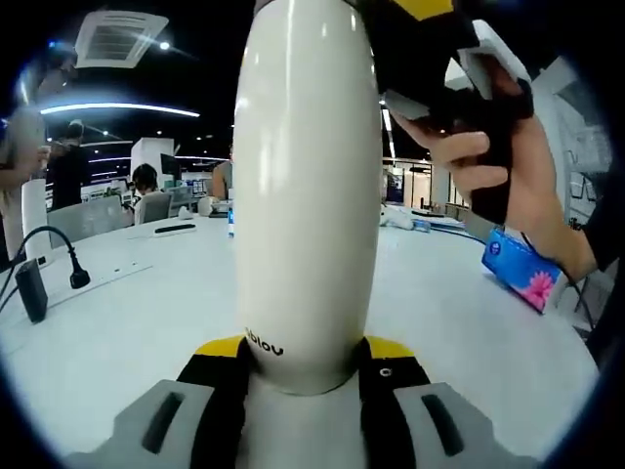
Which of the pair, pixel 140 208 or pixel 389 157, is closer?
pixel 140 208

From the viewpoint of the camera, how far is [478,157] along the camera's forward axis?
0.101m

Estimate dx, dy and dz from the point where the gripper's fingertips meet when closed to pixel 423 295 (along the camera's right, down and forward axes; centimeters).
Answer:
(11.8, 0.9, 7.1)

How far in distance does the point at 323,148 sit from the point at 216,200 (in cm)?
98.7

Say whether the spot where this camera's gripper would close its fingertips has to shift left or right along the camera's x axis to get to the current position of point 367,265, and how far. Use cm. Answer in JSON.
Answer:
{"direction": "right", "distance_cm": 2.4}

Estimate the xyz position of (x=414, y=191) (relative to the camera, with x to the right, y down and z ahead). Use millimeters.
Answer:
(2639, -1321, 4982)

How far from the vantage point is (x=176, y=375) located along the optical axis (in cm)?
8.4

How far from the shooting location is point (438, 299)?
0.605 feet

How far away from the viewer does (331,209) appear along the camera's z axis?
66 millimetres

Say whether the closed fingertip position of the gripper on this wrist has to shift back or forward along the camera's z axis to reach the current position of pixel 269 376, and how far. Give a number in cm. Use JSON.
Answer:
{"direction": "back", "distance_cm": 3.4}

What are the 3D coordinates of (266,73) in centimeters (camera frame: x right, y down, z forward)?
(-1.8, -6.0, 5.5)

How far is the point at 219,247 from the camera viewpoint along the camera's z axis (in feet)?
1.186

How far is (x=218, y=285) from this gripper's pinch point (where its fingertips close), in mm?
137

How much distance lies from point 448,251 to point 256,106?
41.4cm

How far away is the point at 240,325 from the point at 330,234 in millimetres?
124

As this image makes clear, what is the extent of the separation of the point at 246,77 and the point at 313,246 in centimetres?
7.6

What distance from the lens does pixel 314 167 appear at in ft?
0.206

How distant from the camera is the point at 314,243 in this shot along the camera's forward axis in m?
0.068

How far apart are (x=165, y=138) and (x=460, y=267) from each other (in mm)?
6591

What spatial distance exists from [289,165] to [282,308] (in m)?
0.050

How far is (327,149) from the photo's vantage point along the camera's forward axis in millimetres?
60

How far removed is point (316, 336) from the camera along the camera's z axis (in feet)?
0.248

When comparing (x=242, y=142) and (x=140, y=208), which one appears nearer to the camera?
(x=242, y=142)

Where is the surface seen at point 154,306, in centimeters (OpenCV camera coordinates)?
(-15.8, 6.5, 15.0)

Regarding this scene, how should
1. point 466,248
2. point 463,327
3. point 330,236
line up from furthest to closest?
point 466,248 > point 463,327 > point 330,236

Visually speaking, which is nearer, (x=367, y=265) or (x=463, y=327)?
(x=367, y=265)

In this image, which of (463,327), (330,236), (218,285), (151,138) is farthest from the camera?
(151,138)
